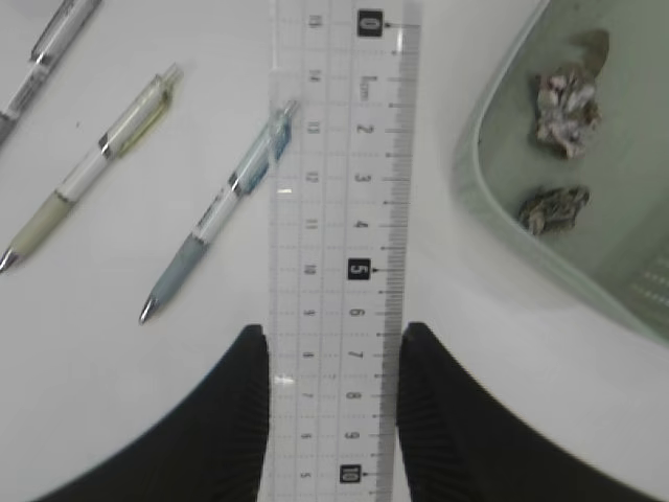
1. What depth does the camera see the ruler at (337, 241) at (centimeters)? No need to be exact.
Approximately 12 centimeters.
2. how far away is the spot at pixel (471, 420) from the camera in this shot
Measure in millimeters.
Approximately 78 millimeters.
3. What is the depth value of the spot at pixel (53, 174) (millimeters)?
Approximately 296 millimeters.
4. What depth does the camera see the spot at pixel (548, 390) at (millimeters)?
Approximately 293 millimeters.
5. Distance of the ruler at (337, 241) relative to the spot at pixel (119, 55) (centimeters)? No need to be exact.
Approximately 24 centimeters.
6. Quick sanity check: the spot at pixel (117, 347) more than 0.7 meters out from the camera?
No.
